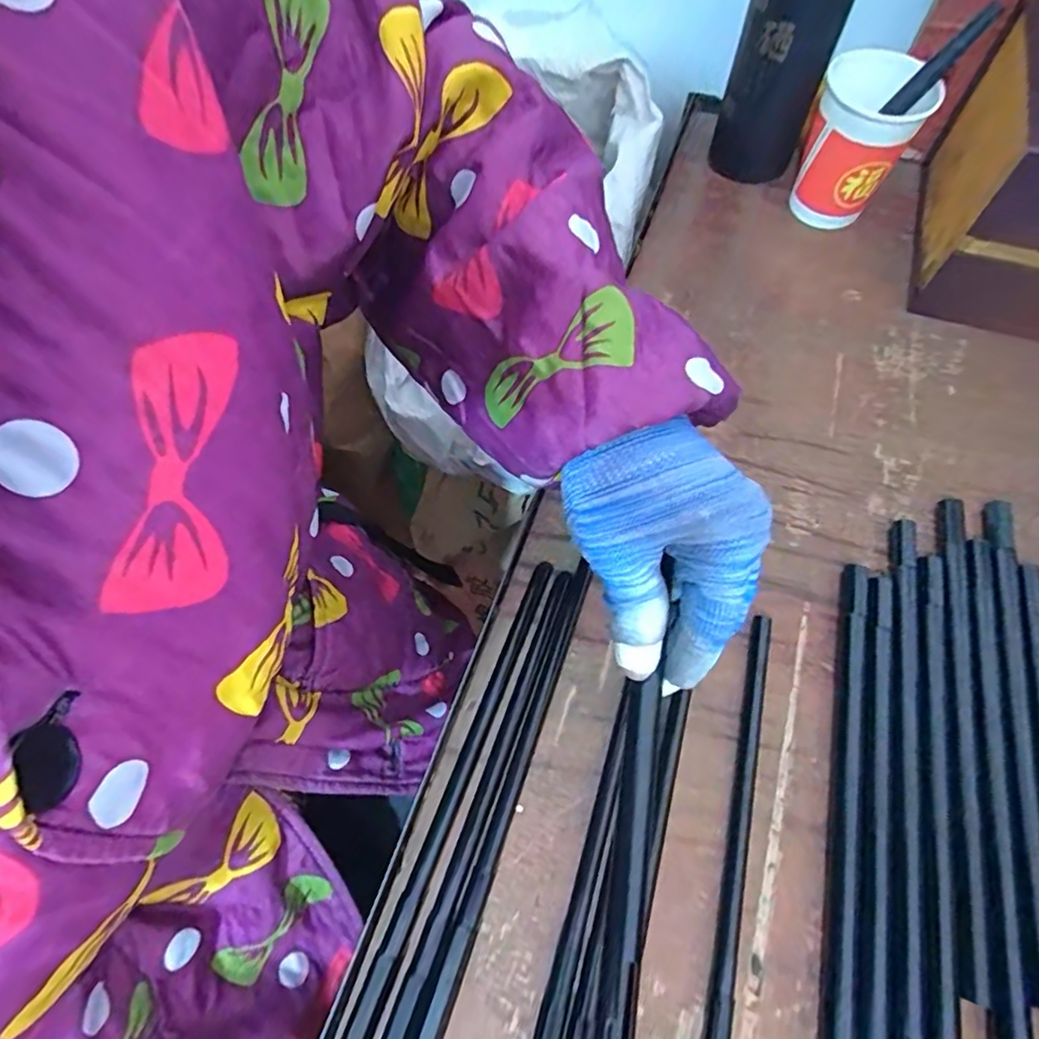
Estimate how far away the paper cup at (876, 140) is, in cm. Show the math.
Edges: (910, 55), (792, 214)
Physical size ≈ 14.3 cm
Size in the image = √((910 - 792)² + (214 - 55)²) = 198 px
Focal length ≈ 570 px
Depth = focal length × physical size / size in the image = 570 × 14.3 / 198 = 41.2 cm
